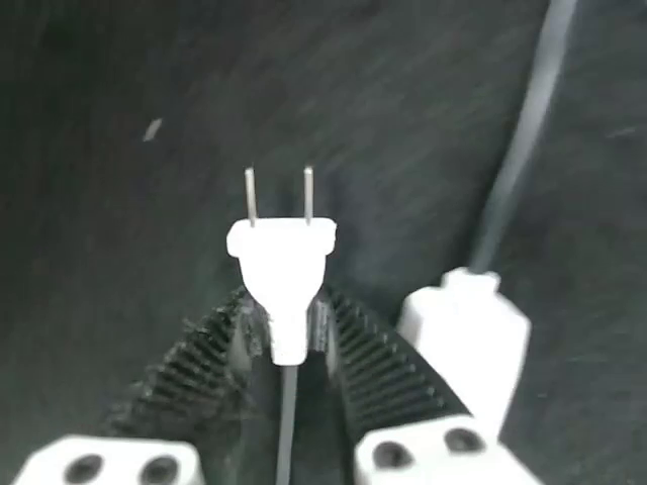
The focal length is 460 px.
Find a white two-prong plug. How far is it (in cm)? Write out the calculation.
Pixel: (281, 253)
Edges: (227, 249), (323, 273)
Span in the image = sqrt((323 - 227)^2 + (273 - 249)^2) = 99 px
Real span: about 2.4 cm
Distance from the camera = focal length * real span / span in the image = 460 * 2.4 / 99 = 11.2 cm
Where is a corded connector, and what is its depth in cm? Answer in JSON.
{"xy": [466, 328], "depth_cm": 11.8}
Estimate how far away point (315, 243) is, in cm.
11.0
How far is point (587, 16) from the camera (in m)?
0.12
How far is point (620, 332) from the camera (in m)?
0.14
